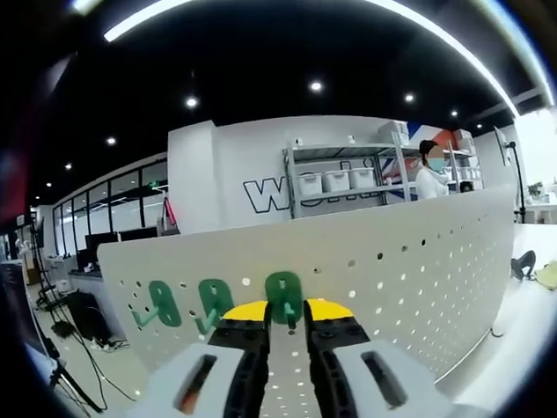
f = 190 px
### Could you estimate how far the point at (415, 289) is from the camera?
It's 12.7 cm away.

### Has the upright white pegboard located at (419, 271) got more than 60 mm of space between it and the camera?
yes

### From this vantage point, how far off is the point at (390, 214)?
Its depth is about 12.7 cm.

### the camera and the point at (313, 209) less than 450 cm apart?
yes

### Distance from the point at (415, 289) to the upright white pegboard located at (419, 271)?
1.9 cm

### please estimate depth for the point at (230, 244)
That's 12.3 cm.

